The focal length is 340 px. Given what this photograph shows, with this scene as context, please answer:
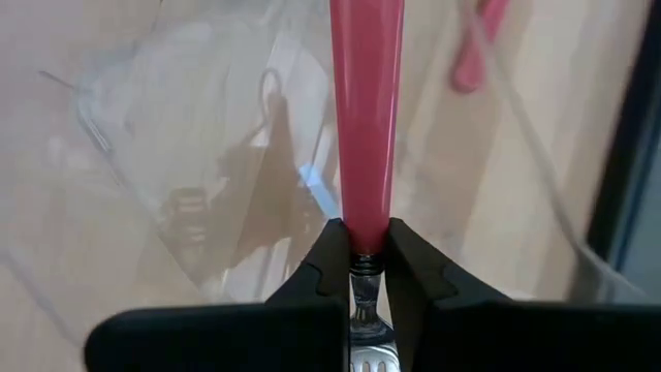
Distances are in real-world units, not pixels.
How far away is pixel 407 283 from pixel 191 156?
0.470ft

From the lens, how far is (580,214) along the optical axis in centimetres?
24.4

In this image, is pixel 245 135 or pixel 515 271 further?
pixel 515 271

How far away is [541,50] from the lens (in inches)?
9.08

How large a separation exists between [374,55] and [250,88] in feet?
0.38

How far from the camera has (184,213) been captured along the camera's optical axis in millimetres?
180

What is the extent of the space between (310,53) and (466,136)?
11.3 cm

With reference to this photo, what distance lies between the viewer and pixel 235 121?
0.18 m

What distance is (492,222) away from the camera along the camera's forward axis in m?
0.23

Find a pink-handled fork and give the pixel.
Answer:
(364, 123)

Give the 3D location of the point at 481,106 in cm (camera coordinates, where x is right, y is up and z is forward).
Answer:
(10.2, 5.3, 22.1)

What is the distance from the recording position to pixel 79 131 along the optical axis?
16.7 centimetres

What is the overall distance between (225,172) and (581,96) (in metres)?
0.25

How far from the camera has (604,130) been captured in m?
0.25

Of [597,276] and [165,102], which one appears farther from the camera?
[597,276]

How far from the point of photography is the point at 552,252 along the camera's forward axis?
0.786ft

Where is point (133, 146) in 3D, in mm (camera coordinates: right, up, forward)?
(-101, 21, 173)

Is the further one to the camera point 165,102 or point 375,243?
point 165,102
